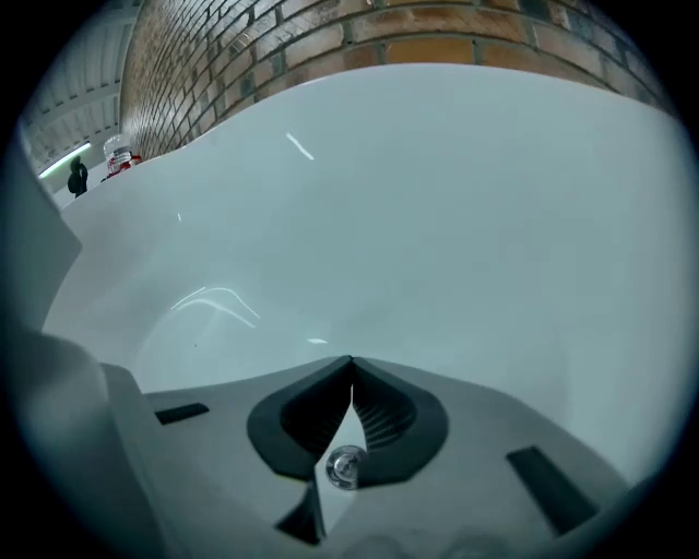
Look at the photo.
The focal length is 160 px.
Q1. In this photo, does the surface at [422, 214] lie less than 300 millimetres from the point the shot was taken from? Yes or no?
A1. yes

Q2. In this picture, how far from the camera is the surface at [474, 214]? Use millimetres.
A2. about 127 millimetres

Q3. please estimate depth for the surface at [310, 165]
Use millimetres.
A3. about 182 millimetres

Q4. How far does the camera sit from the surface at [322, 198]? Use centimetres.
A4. about 18.8 centimetres

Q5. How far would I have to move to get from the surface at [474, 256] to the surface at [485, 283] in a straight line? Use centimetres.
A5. about 2.8 centimetres

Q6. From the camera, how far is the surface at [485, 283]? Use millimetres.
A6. about 130 millimetres

